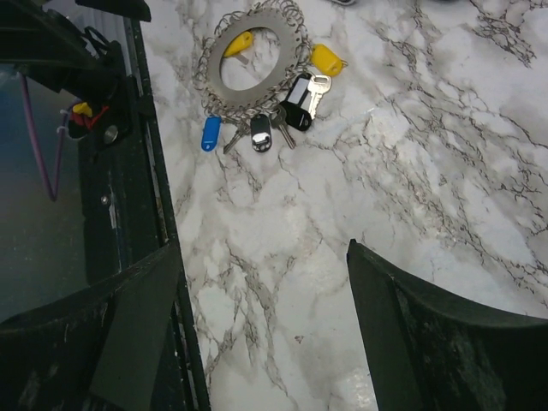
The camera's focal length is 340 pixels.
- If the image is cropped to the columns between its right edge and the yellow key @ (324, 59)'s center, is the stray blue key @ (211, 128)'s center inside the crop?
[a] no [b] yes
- [a]
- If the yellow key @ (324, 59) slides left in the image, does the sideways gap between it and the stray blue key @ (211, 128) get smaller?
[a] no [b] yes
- [b]
